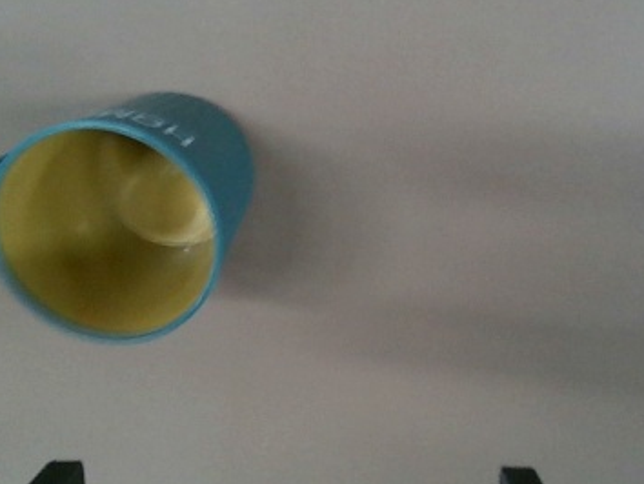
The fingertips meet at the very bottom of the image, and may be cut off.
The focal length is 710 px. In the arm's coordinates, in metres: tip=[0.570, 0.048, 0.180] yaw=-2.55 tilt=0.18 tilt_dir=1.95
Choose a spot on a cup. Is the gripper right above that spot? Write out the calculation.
Cup: pixel (115, 224)
Where the gripper would land: (331, 243)
Error right in the image: about -0.101 m
Error up in the image: about 0.010 m
Image right, in the arm's axes = (cos(yaw), sin(yaw)) = (cos(-2.55), sin(-2.55)) = (-0.830, -0.558)
Image up, in the arm's axes = (-sin(yaw), cos(yaw)) = (0.558, -0.830)
Move = error right * image right + error up * image up = -0.101 * (-0.830, -0.558) + 0.010 * (0.558, -0.830) = (0.089, 0.048) m
Target = tip + move = (0.570, 0.048) + (0.089, 0.048) = (0.659, 0.096) m
Length of the move = sqrt(0.089^2 + 0.048^2) = 0.101 m
Lined up (within 0.02 m)? 0.101 >= 0.02, so no
